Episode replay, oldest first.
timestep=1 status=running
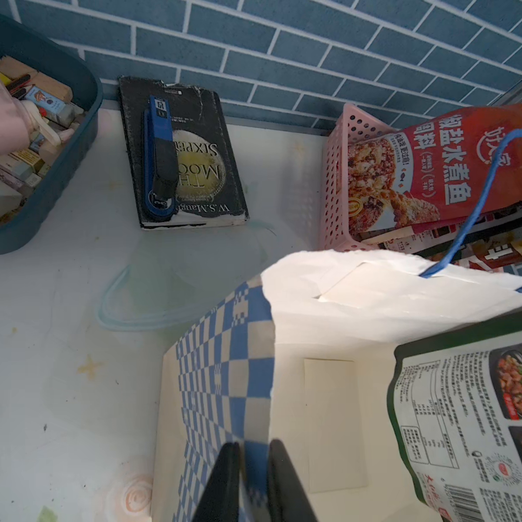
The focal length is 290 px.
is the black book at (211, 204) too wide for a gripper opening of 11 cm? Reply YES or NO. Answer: YES
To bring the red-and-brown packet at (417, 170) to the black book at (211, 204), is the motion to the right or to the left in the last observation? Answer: left
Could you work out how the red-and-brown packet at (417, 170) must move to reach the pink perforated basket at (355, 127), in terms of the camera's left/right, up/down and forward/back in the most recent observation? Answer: 5.9 cm to the left, 10.3 cm up, 8.8 cm forward
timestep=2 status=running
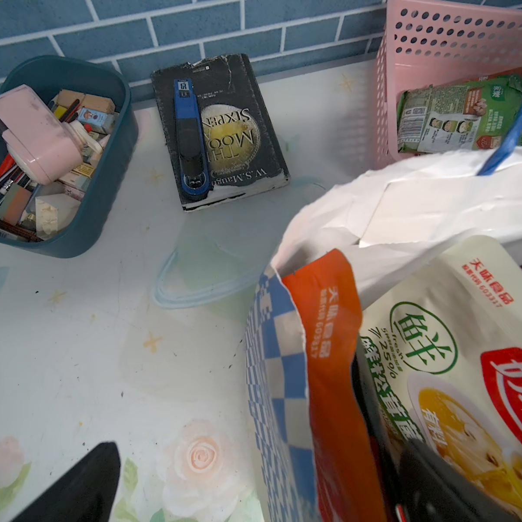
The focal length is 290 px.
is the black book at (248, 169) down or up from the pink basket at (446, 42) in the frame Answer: down
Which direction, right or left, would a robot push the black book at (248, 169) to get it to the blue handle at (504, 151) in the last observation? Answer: right
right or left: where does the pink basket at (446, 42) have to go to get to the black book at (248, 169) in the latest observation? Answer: left
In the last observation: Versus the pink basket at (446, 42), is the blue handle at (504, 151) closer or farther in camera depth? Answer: closer
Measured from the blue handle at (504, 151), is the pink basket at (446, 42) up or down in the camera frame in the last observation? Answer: up
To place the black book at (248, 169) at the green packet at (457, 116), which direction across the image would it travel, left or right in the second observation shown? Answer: right
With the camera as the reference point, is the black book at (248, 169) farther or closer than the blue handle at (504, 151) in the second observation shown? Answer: farther
